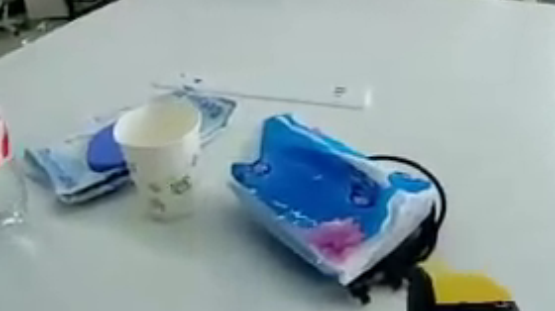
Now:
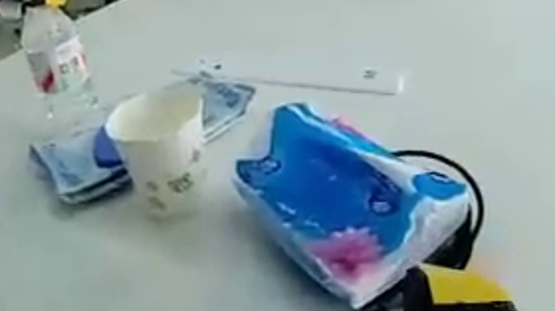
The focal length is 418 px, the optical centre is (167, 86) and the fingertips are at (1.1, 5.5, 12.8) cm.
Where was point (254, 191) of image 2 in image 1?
[248, 190]
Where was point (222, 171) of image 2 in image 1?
[216, 173]
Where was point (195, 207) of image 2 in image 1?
[192, 205]
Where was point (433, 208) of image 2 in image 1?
[404, 200]
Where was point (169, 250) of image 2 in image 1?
[166, 245]
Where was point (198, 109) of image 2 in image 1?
[197, 119]
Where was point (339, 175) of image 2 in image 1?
[324, 175]
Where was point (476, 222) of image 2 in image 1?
[440, 214]
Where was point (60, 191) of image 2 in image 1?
[58, 192]
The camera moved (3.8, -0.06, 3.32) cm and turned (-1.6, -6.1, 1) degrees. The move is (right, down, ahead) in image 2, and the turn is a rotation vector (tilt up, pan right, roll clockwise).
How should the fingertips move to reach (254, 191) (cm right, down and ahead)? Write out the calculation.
Same point in image 1: (248, 190)
Lens distortion: small
Without the rotation = (248, 190) rotated by (1.6, 6.1, -1) degrees = (296, 178)
Disparity in x = 296 - 254 = 42 px
Pixels from centre = 296 - 167 = 129 px
Depth = (focal length * move right - pixels from centre * move ahead) / disparity = (418 * 3.8 - 129 * 3.32) / 42 = (1588.4 - 428.28) / 42 = 1160.12 / 42 = 27.6 cm
Right of the camera ≈ 6.0 cm
Down from the camera ≈ 7.2 cm
Offset = (right, down, depth) - fingertips = (6.0, 7.2, 27.6) - (1.1, 5.5, 12.8) = (4.9, 1.7, 14.8) cm
Is that point where the fingertips would close? no
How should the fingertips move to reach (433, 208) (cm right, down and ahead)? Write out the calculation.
Same point in image 1: (404, 200)
Lens distortion: large, but it has little effect on this depth
Without the rotation = (404, 200) rotated by (1.6, 6.1, -1) degrees = (467, 190)
Disparity in x = 467 - 433 = 34 px
Pixels from centre = 467 - 167 = 300 px
Depth = (focal length * move right - pixels from centre * move ahead) / disparity = (418 * 3.8 - 300 * 3.32) / 34 = (1588.4 - 996) / 34 = 592.4 / 34 = 17.4 cm
Right of the camera ≈ 13.4 cm
Down from the camera ≈ 6.2 cm
Offset = (right, down, depth) - fingertips = (13.4, 6.2, 17.4) - (1.1, 5.5, 12.8) = (12.3, 0.7, 4.6) cm
Is that point where the fingertips would close? no
